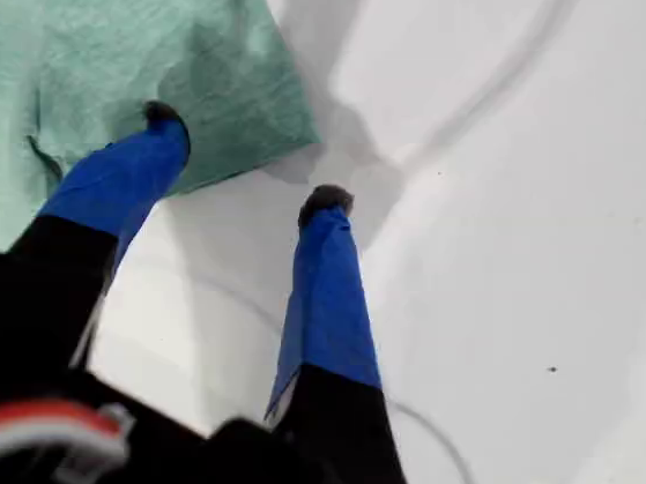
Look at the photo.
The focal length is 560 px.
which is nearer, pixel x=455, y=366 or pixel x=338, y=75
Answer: Pixel x=338, y=75.
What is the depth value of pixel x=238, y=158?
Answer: 22.8cm.
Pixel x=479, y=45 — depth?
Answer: 20.1cm.
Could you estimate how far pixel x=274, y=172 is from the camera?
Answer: 23.6cm.
